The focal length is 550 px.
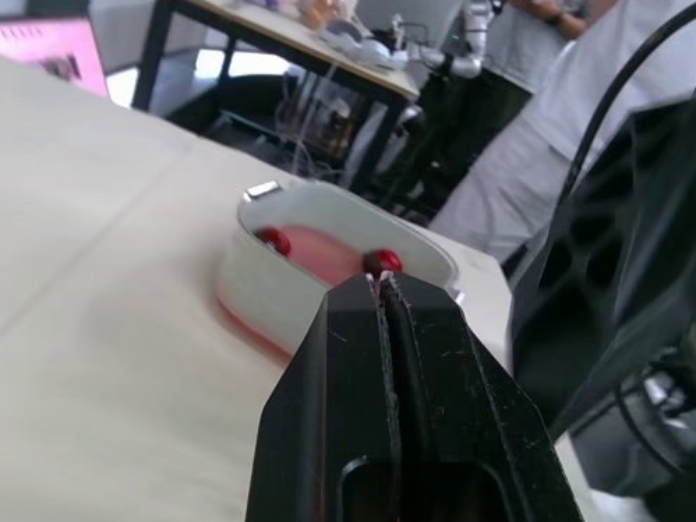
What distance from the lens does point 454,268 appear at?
1.362 ft

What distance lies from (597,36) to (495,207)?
1.221ft

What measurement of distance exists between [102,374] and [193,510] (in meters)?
0.094

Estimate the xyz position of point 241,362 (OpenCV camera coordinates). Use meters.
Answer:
(-0.068, 0.064, 0.351)

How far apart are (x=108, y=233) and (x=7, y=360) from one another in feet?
0.484

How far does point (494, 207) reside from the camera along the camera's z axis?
115.9 centimetres

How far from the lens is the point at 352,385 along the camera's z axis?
64mm

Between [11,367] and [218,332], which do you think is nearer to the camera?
[11,367]

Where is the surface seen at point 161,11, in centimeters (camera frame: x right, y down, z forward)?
(-50.4, -67.3, 144.2)

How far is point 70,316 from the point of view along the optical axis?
324 mm

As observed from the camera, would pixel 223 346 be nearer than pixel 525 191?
Yes

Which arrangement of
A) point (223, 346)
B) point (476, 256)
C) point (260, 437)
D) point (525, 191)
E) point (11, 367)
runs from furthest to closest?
point (525, 191) → point (476, 256) → point (223, 346) → point (11, 367) → point (260, 437)

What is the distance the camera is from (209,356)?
0.345 meters

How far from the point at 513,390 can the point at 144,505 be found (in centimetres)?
23.2

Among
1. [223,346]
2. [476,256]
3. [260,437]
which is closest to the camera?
[260,437]

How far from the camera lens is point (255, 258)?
34.4 cm

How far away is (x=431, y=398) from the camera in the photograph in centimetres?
6.3

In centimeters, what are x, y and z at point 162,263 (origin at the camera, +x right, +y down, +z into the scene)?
(-13.8, 0.1, 40.5)

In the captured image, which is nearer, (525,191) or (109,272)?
(109,272)

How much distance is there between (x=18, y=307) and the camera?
313mm

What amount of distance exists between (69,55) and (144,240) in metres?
0.674

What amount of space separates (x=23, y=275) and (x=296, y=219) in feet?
0.678

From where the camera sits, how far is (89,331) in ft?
1.055
